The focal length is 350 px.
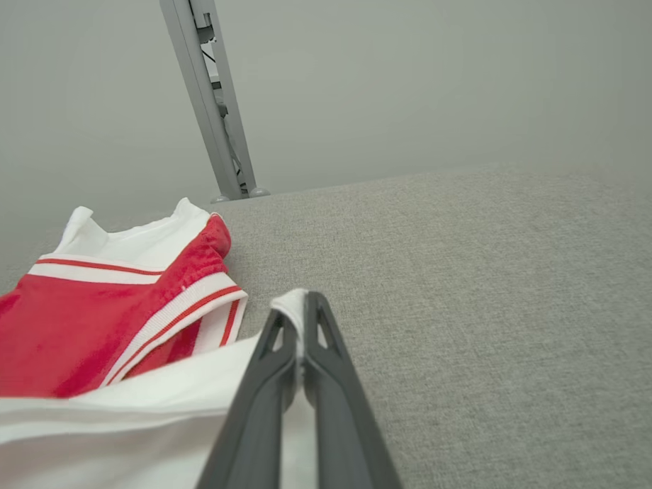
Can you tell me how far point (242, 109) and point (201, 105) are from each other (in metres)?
0.063

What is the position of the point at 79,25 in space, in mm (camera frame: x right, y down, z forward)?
(-341, -305, 466)

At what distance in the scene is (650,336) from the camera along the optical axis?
0.174m

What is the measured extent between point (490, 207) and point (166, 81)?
0.490m

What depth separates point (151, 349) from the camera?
0.518 ft

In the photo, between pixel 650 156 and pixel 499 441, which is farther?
pixel 650 156

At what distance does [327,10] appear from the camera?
50.7 centimetres

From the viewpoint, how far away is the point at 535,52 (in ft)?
1.842

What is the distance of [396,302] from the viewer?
0.199 meters

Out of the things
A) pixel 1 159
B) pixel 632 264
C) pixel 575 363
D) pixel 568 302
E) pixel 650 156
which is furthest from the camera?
pixel 650 156

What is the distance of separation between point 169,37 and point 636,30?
0.681 meters

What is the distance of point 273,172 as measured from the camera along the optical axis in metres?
0.630

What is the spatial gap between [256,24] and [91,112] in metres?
0.286

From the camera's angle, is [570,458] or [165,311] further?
[165,311]

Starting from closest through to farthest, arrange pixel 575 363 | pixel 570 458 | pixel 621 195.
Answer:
pixel 570 458
pixel 575 363
pixel 621 195

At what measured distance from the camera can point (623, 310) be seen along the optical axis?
18.9 centimetres

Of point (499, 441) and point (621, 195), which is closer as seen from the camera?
point (499, 441)

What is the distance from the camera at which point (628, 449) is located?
0.131 m

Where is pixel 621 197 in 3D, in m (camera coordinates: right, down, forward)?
(0.231, -0.036, 0.289)

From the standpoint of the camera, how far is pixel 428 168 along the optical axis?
0.652 m

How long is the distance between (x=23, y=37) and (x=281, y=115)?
0.379 meters

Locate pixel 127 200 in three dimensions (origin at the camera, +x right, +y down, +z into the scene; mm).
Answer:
(-358, -80, 607)

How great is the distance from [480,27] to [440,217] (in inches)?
16.29
